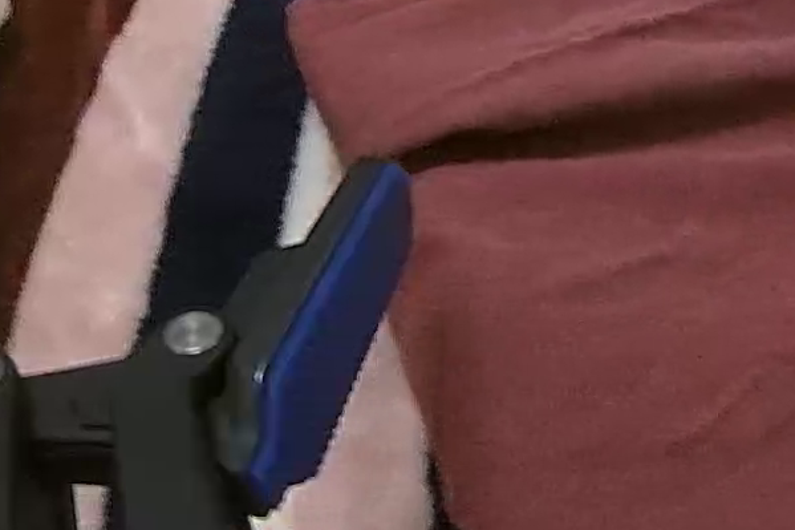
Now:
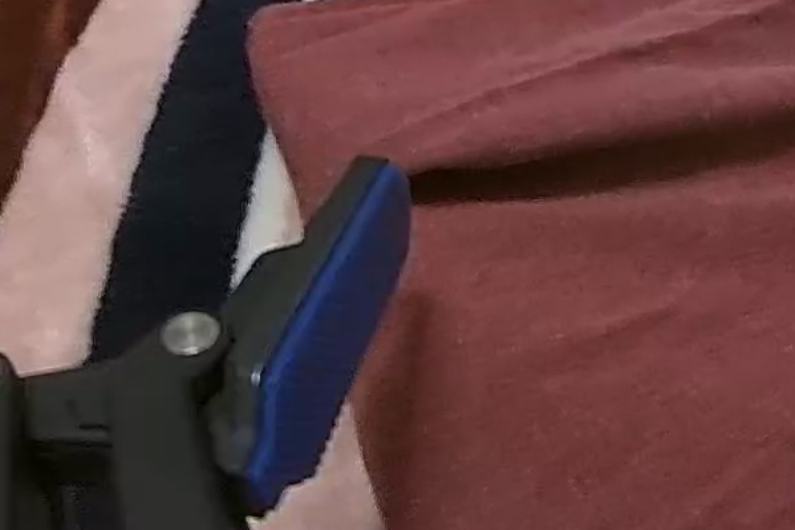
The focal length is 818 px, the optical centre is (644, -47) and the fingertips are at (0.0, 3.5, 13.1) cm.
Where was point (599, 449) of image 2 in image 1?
[615, 369]
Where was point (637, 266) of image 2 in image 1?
[645, 214]
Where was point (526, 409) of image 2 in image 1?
[549, 335]
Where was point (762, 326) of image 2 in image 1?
[757, 265]
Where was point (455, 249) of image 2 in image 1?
[483, 200]
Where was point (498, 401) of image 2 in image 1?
[525, 328]
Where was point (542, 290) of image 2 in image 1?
[561, 234]
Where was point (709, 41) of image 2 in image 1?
[705, 20]
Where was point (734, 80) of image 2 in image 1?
[729, 54]
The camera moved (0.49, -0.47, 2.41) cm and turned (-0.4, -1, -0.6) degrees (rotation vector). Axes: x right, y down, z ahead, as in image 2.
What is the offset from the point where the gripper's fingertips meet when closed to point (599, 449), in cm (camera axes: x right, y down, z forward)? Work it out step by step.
In image 1: (615, 369)
Lens distortion: too large to triangulate
Estimated depth ≈ 13.4 cm
Right of the camera ≈ -0.9 cm
Down from the camera ≈ 9.4 cm
From the fingertips = (right, down, depth) - fingertips = (-0.9, 9.4, 13.4) - (0.0, 3.5, 13.1) = (-0.9, 5.9, 0.3) cm
Would the fingertips close on that exact spot? no
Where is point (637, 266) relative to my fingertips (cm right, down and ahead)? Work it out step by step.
In image 1: (645, 214)
Lens distortion: too large to triangulate
Estimated depth ≈ 16.8 cm
Right of the camera ≈ -0.2 cm
Down from the camera ≈ 6.8 cm
From the fingertips = (right, down, depth) - fingertips = (-0.2, 6.8, 16.8) - (0.0, 3.5, 13.1) = (-0.2, 3.3, 3.7) cm
Would the fingertips close on that exact spot? no
